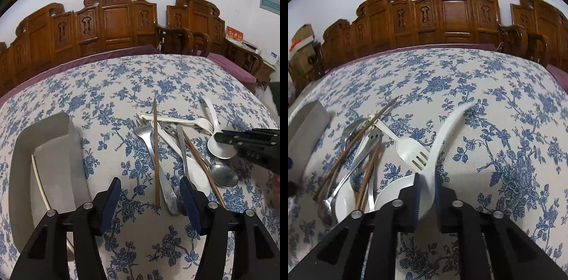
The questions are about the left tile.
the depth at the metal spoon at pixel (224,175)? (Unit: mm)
160 mm
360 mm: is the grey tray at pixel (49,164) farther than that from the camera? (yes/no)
no
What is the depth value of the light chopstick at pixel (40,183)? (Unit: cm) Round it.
17 cm
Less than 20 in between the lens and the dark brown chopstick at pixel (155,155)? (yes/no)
yes
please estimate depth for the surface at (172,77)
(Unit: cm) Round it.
36 cm
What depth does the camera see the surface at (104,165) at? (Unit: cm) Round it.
19 cm
